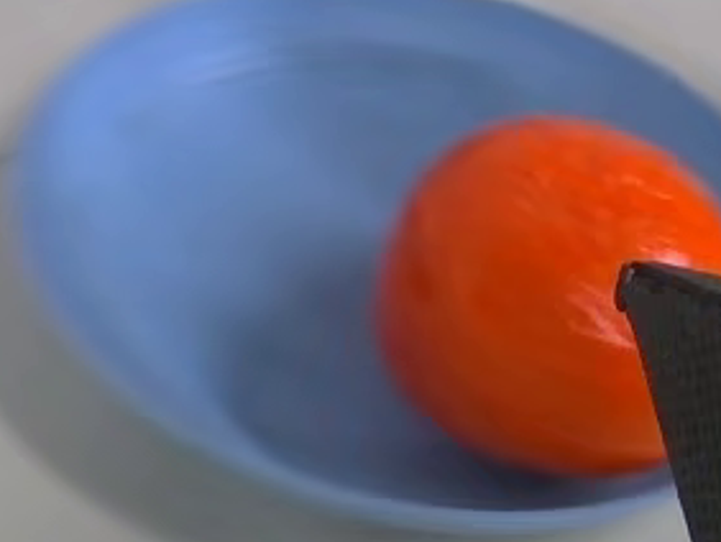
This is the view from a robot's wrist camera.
direct distance the plate at pixel (187, 187)–the fruit at pixel (558, 292):
11.4 centimeters.
depth to the fruit at pixel (558, 292):
18.4 centimeters.
measured depth of the plate at pixel (187, 187):
26.2 centimeters.
depth reading for the spot at (420, 65):
30.8 centimeters.
the spot at (676, 377) range from camera:
10.1 centimeters.
nearest to cam (the spot at (241, 164)|the spot at (152, 297)):
The spot at (152, 297).
the spot at (420, 65) to the spot at (241, 164) straight line:
6.9 centimeters.
